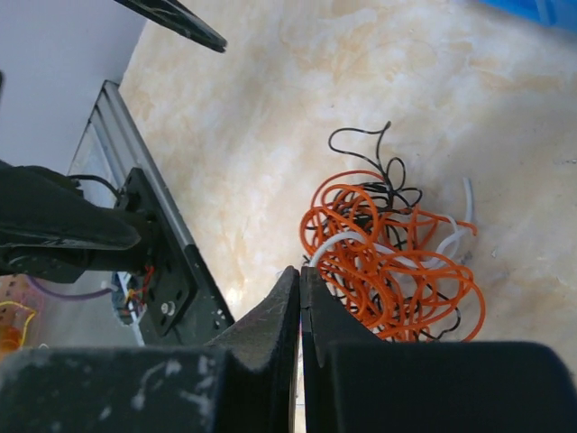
Camera-wise, the point at column 553, row 130 or the point at column 221, row 292, which is closer?
Answer: the point at column 553, row 130
Checking: how far is the point at column 414, row 98 from my camera right now? Answer in millimeters.
Answer: 226 mm
What's the camera's distance to the point at column 497, row 52? Answer in millimeters.
Answer: 195 mm
Estimate the real-world distance between the point at column 414, row 98 and the point at column 553, row 130. Answer in millimeters.
Answer: 78 mm
What's the straight distance from the point at column 544, row 256 over to the point at column 221, row 292? Answer in millimeters.
Answer: 250 mm
Which one is more in the foreground, the point at column 471, row 168 or the point at column 544, row 256?
Answer: the point at column 544, row 256
